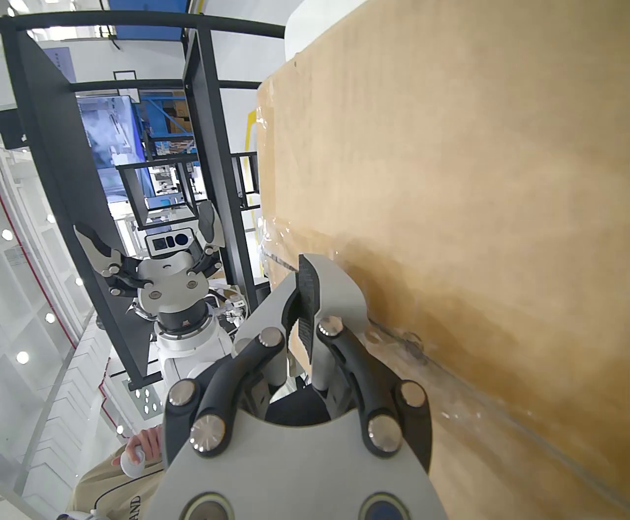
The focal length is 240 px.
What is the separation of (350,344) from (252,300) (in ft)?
2.065

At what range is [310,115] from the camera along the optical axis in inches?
4.53

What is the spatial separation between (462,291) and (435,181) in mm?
34

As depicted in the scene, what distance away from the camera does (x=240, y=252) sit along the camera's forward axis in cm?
60.1

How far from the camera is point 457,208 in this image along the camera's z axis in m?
0.065

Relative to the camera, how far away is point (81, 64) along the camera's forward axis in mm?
2375

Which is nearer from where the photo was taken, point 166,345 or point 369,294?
point 369,294

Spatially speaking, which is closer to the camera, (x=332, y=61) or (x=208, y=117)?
(x=332, y=61)

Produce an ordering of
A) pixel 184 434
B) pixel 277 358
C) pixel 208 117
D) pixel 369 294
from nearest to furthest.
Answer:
1. pixel 184 434
2. pixel 277 358
3. pixel 369 294
4. pixel 208 117

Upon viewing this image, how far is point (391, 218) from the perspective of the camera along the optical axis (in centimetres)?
8.7

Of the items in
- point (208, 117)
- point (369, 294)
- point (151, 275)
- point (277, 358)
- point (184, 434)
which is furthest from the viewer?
point (208, 117)

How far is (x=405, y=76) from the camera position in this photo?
6.7cm

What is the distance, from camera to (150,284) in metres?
0.244

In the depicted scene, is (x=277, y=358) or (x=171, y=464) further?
(x=277, y=358)

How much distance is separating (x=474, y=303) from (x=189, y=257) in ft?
0.898

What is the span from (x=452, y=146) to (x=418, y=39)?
0.105 feet

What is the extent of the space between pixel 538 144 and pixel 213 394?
0.097 metres

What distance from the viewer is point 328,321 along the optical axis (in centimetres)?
8.6

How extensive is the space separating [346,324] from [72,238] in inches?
22.91

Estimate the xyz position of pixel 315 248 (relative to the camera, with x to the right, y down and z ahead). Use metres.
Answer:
(0.005, -0.009, 0.143)

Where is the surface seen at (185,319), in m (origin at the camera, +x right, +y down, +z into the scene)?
(-0.144, 0.065, 0.284)

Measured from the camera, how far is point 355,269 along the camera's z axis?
0.379 feet

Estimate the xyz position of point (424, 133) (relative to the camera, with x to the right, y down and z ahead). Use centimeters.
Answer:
(3.5, -3.9, 6.8)
